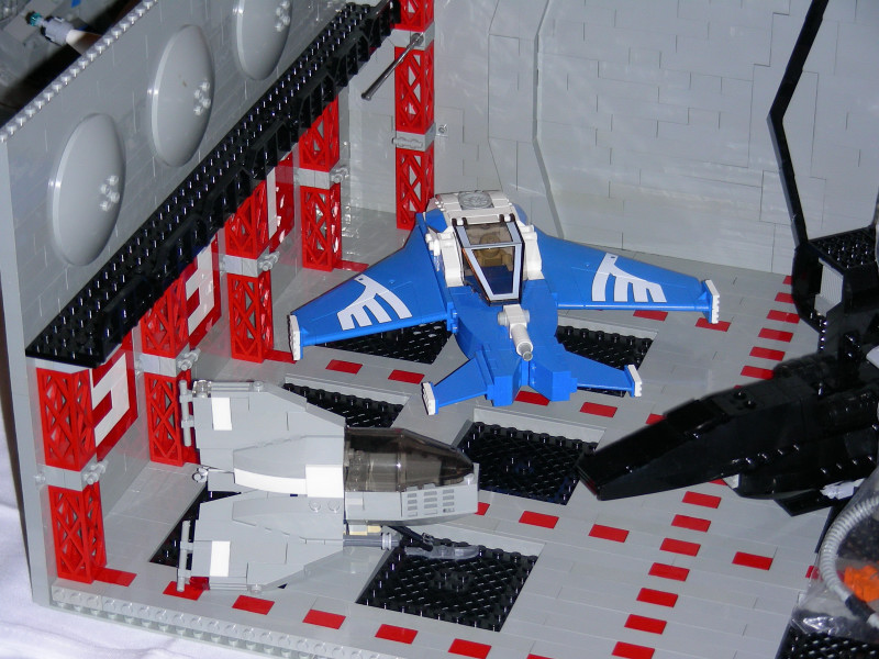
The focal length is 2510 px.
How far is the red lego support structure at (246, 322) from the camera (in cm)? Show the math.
Edge pixels: (248, 276), (253, 362)
Real size: about 4.2 cm
Apparent size = sqrt((253 - 248)^2 + (362 - 276)^2) = 86 px
Depth = focal length * real size / apparent size = 2510 * 4.2 / 86 = 122.6 cm
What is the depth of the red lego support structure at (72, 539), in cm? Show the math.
Edge pixels: (73, 489), (83, 583)
Real size: about 4.0 cm
Apparent size = sqrt((83 - 73)^2 + (583 - 489)^2) = 95 px
Depth = focal length * real size / apparent size = 2510 * 4.0 / 95 = 105.7 cm
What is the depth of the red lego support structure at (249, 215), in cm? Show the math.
Edge pixels: (255, 187), (258, 257)
Real size: about 3.4 cm
Apparent size = sqrt((258 - 255)^2 + (257 - 187)^2) = 70 px
Depth = focal length * real size / apparent size = 2510 * 3.4 / 70 = 121.9 cm
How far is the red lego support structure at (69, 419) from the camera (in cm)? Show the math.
Edge pixels: (63, 370), (72, 470)
Real size: about 4.2 cm
Apparent size = sqrt((72 - 63)^2 + (470 - 370)^2) = 100 px
Depth = focal length * real size / apparent size = 2510 * 4.2 / 100 = 105.4 cm
